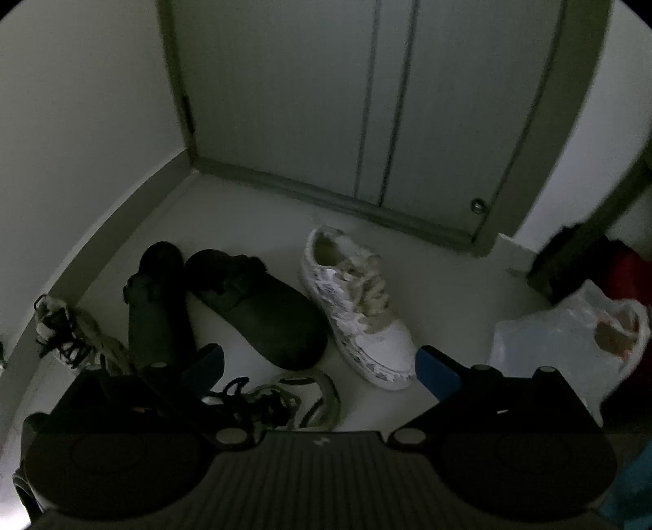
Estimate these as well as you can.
How far is point column 146, row 76 from where the picture was taken, in inches?
Answer: ~12.3 in
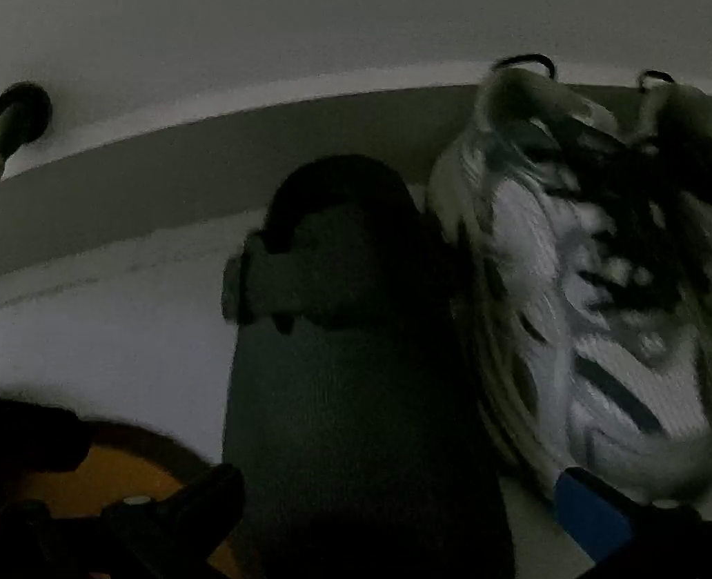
How far is point column 556, row 250 from where the picture was taken, in inches?
Answer: ~8.1 in
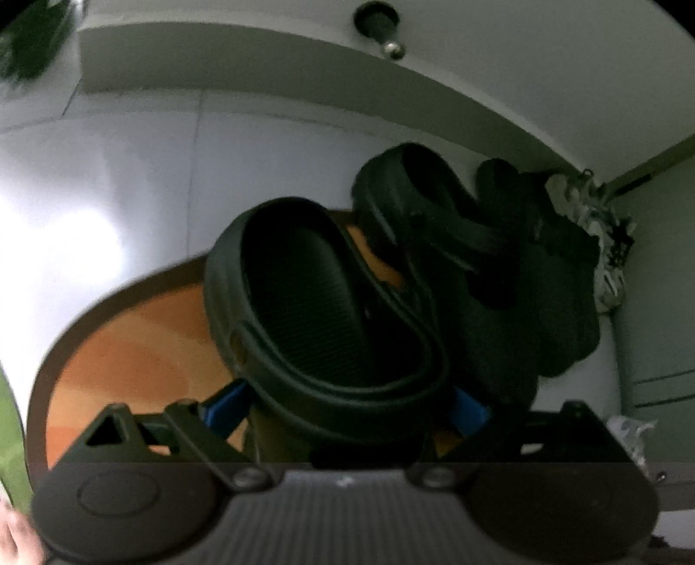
How far is point column 554, row 292 from where the picture was taken, in inches?
Answer: ~11.6 in
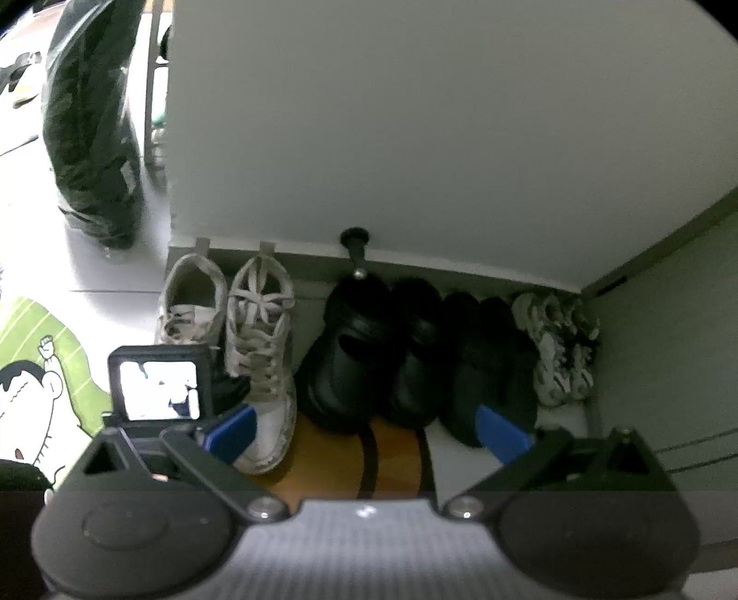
How far is point column 386, row 225 from where the picture was taken, in inches?
Answer: ~18.2 in
